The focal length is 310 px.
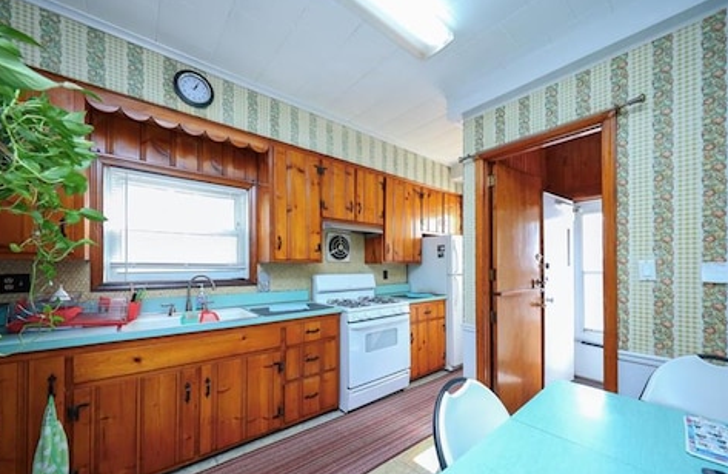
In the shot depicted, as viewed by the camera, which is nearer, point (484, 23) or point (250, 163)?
point (484, 23)

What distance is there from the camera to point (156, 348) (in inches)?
73.6

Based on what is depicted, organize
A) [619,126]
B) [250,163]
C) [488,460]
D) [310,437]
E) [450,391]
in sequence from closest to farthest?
1. [488,460]
2. [450,391]
3. [619,126]
4. [310,437]
5. [250,163]

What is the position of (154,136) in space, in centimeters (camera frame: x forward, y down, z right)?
(254, -72, -155)

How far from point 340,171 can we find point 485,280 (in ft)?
5.90

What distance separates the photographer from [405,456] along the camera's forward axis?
6.50 ft

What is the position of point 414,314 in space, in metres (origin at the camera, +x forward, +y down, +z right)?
(3.31, 0.90, 0.60)

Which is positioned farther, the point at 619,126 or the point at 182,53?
the point at 182,53

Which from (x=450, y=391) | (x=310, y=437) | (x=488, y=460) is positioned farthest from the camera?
(x=310, y=437)

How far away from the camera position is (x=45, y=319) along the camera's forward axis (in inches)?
66.7

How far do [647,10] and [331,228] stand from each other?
2.85 meters

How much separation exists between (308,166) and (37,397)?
7.70 ft

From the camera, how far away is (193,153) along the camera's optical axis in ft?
8.86

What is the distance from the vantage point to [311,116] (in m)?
3.18

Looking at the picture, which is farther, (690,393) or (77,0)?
(77,0)

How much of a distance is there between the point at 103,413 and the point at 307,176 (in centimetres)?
222

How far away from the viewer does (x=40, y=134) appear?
120 centimetres

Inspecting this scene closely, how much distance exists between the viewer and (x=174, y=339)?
1931 millimetres

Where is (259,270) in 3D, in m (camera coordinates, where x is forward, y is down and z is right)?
(2.93, 0.35, -0.95)

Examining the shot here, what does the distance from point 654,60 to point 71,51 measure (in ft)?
11.3

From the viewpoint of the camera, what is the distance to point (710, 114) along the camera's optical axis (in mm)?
1500

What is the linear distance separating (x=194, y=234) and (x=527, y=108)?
111 inches

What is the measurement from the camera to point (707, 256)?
1431 millimetres
